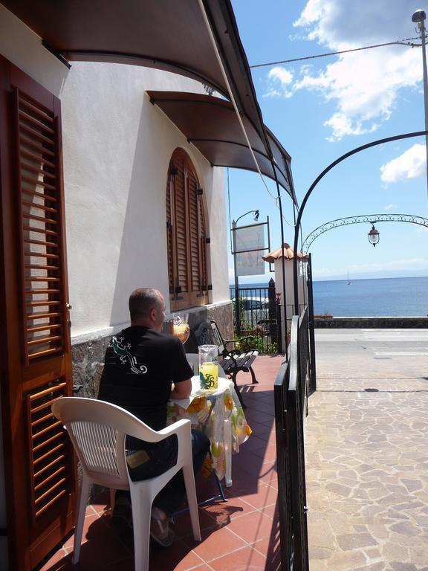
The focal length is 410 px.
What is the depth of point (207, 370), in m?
2.854
